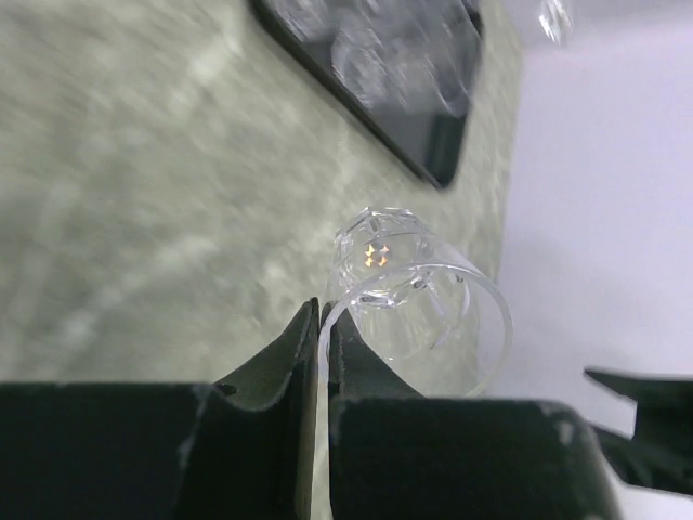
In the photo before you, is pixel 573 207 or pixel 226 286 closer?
pixel 226 286

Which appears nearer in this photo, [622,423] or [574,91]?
[622,423]

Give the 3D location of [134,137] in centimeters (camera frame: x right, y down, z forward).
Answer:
(-11.3, -6.8, 22.7)

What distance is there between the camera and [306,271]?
0.352m

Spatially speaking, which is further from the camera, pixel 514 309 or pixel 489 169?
pixel 514 309

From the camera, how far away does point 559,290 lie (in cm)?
75.2

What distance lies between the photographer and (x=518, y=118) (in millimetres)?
791

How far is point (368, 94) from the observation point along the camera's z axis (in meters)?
0.390

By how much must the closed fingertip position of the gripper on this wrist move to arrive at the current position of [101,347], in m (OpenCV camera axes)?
(-0.125, 0.027, 0.076)

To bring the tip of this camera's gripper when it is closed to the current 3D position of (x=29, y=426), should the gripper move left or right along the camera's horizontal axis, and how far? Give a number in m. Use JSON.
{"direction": "left", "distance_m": 0.018}

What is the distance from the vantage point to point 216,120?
0.266 m

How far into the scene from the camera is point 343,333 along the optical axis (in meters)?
0.113

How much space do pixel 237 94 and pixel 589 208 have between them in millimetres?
665

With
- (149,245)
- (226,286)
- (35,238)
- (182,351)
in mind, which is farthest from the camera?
(226,286)

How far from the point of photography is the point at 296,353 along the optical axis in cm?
9.7

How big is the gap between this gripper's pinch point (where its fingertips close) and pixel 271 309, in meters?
0.183

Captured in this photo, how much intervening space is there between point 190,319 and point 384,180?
24.7 cm

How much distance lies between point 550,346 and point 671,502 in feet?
0.907

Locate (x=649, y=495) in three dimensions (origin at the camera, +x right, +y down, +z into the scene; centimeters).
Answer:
(47.7, 36.5, 65.8)

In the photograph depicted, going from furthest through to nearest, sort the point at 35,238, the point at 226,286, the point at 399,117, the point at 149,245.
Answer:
the point at 399,117 > the point at 226,286 > the point at 149,245 > the point at 35,238

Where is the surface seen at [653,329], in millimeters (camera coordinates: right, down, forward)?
(494, 107, 671)

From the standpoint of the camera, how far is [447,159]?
519 millimetres

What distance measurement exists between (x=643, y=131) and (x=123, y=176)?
0.773 m

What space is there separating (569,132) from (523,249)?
0.220 m

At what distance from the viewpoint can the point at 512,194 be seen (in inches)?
31.43

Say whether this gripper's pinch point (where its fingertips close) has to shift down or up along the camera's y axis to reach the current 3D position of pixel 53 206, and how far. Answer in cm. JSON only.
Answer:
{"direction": "up", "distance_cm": 4.4}

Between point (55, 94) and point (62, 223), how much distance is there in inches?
2.35
